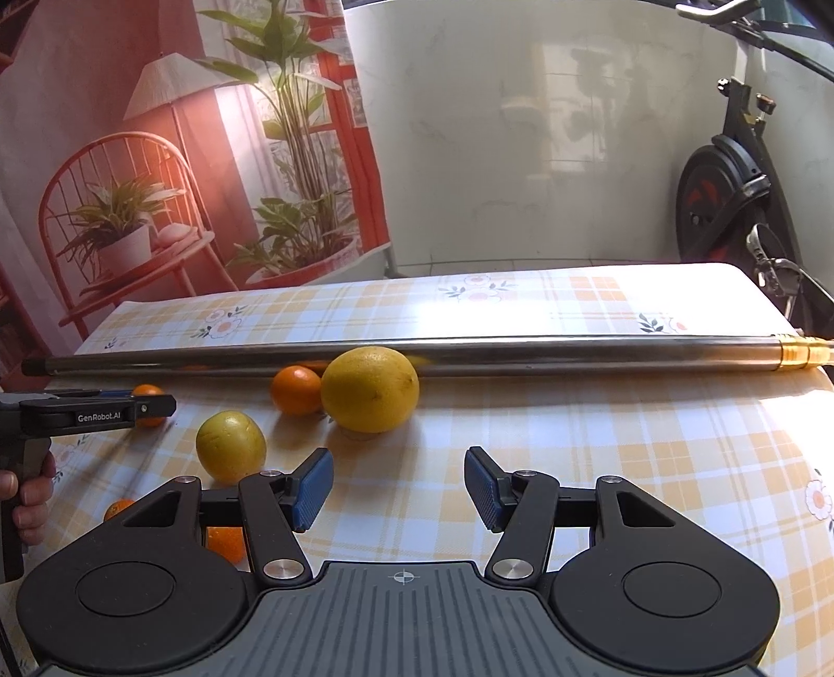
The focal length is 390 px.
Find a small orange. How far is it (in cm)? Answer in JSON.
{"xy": [296, 386], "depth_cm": 25.7}
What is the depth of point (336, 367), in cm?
23.4
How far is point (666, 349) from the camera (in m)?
0.223
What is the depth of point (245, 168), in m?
0.813
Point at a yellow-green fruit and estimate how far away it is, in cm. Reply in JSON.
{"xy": [369, 386], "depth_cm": 22.0}
